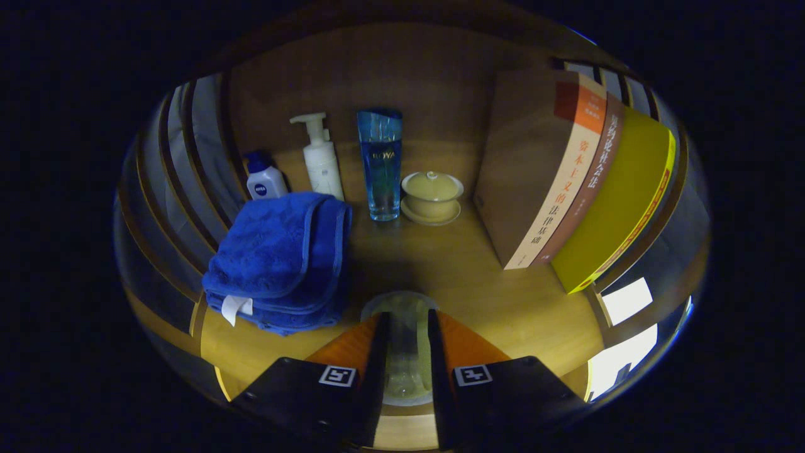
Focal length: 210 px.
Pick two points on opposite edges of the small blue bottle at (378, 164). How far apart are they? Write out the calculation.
Real span ≈ 4.5 cm
Endpoints: (363, 164), (400, 164)
Span in the image = 400 - 363 = 37 px
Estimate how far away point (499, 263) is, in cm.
25.1
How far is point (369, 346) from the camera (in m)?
0.094
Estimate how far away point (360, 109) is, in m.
0.227
